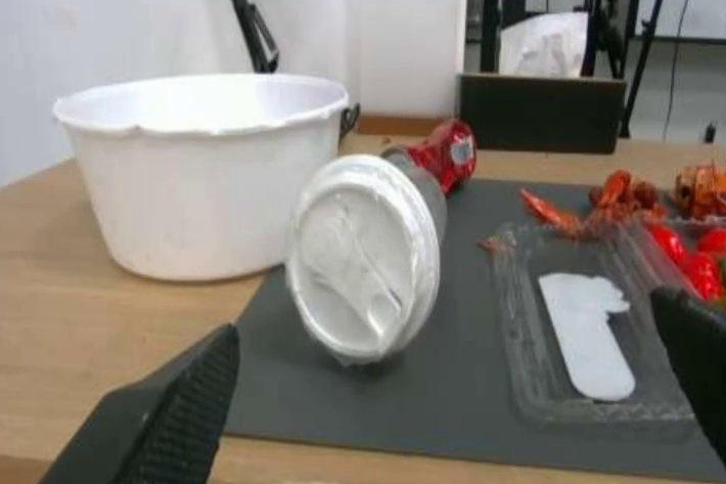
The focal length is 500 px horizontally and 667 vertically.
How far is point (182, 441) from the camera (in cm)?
9.1
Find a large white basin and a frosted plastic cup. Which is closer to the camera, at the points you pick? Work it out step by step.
Large white basin: at (200, 168), depth: about 33.2 cm
Frosted plastic cup: at (366, 254), depth: about 26.3 cm
Comparison: 26.3 < 33.2
Answer: frosted plastic cup
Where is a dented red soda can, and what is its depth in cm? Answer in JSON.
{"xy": [442, 152], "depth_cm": 50.3}
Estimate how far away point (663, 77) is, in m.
2.528
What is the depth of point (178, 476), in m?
0.090
